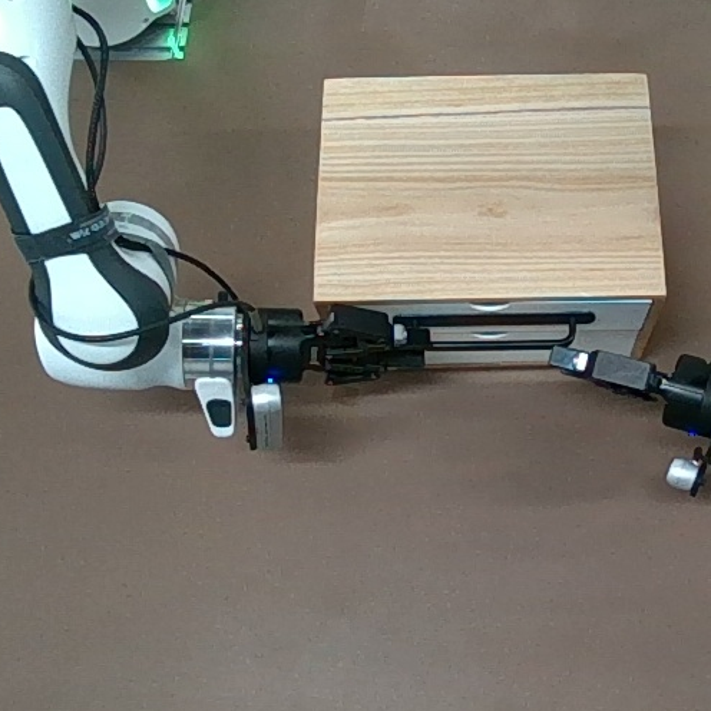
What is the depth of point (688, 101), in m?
1.24
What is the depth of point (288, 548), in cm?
105.1
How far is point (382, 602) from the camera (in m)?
1.03
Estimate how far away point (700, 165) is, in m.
1.21
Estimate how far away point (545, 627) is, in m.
1.03
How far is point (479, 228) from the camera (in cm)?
93.9
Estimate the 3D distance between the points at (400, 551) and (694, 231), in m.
0.54
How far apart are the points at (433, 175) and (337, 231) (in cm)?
11.5
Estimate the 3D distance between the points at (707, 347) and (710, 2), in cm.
50.8
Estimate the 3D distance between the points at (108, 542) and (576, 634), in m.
0.53
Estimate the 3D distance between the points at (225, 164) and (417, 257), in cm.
41.9
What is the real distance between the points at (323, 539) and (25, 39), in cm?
59.2
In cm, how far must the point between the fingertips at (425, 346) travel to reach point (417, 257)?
9.3
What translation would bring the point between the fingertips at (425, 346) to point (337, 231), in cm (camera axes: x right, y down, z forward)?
-8.7, -11.5, -2.2
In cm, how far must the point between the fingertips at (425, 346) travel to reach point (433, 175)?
17.5
